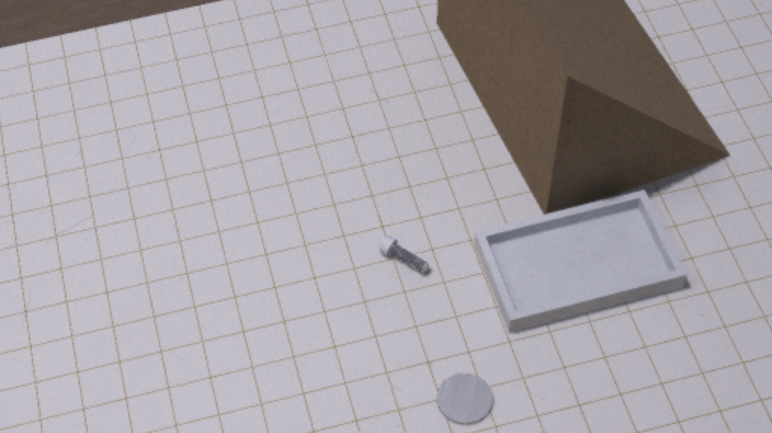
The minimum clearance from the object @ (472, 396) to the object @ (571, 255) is 3 cm.
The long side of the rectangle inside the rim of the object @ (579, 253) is 8 cm.
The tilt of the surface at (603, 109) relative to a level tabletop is 90 degrees.
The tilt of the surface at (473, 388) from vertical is 90 degrees.
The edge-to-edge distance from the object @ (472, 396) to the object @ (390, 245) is 6 cm.
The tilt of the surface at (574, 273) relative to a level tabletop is 0 degrees.
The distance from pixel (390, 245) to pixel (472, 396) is 9 cm.
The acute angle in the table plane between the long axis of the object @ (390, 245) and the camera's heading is 53 degrees.
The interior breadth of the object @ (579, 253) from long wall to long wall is 4 cm.
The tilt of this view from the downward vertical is 35 degrees.
